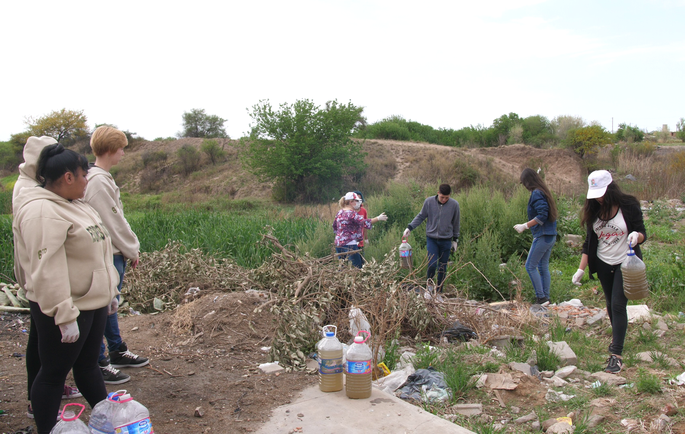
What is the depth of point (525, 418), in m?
3.125
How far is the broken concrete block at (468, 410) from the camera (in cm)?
326.0
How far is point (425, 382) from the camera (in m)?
3.535
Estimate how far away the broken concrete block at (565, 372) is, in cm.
383.6
